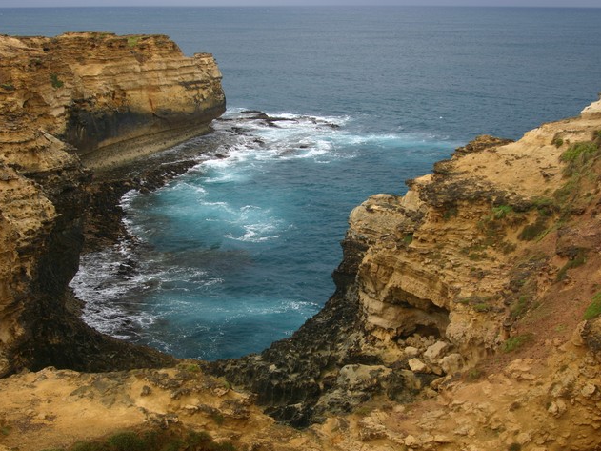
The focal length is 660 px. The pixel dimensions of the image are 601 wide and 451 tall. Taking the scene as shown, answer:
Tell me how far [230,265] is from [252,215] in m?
11.4

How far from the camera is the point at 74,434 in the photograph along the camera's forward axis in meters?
18.9

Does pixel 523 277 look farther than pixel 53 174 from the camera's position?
No

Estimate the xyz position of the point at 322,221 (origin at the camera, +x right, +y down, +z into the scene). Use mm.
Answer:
(2077, -359, 62317)

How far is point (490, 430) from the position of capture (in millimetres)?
19194

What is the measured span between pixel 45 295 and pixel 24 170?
829 centimetres

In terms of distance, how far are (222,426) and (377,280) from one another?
15.5 meters

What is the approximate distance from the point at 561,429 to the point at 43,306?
80.3 feet

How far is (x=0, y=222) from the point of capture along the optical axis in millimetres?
28699

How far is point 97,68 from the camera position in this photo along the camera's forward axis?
71731 mm

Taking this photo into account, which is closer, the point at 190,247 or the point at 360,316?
the point at 360,316

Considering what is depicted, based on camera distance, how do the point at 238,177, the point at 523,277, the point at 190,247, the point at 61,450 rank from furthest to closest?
the point at 238,177 → the point at 190,247 → the point at 523,277 → the point at 61,450

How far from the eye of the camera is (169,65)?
3145 inches

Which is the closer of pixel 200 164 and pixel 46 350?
pixel 46 350

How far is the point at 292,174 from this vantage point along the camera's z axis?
249 feet

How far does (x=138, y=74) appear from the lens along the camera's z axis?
249 ft

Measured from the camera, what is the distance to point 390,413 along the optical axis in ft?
70.3

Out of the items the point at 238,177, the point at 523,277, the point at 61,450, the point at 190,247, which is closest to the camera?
the point at 61,450

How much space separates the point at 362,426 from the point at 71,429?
874 centimetres

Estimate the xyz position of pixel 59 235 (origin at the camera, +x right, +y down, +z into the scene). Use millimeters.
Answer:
(-13759, 600, 37537)

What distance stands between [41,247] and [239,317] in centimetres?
1638

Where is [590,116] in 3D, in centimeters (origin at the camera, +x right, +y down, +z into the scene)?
(1650, -617, 3739)

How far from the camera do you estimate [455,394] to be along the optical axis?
70.1ft
